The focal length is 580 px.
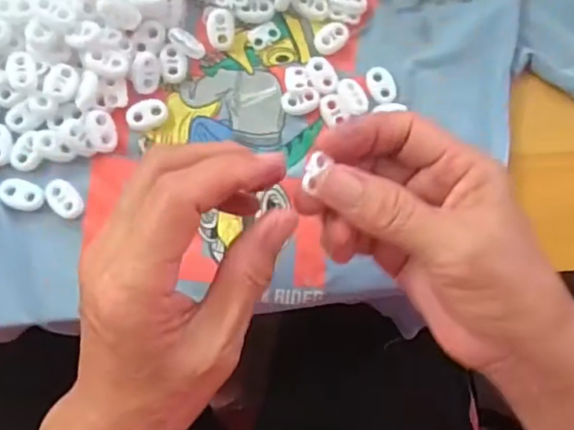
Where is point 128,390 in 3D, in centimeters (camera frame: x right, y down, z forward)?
(-6.0, 6.7, 22.4)

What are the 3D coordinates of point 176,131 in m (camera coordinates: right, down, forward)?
(-0.061, -0.047, 0.331)

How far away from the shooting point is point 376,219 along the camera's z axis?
9.20 inches

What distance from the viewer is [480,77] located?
34.1 centimetres

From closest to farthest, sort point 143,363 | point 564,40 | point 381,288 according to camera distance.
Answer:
point 143,363
point 381,288
point 564,40

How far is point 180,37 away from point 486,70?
18.0cm

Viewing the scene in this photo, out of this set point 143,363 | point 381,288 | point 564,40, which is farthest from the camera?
point 564,40

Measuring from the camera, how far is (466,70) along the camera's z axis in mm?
343

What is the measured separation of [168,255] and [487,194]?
0.134 metres

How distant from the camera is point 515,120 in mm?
340

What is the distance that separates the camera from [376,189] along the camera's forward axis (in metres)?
0.237

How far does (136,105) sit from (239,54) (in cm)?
6.6

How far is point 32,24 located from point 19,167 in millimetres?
75

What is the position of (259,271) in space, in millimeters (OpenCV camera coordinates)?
(-11, 23, 232)

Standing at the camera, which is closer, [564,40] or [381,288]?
[381,288]

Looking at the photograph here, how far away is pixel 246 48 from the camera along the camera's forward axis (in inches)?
13.37

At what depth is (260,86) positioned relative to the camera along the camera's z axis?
0.338 metres

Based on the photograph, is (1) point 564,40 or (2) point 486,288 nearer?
(2) point 486,288

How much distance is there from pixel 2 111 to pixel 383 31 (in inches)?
8.57

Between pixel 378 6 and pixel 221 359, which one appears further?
pixel 378 6

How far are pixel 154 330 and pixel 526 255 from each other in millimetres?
151

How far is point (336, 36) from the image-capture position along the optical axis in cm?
33.8

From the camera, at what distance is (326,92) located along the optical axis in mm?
334
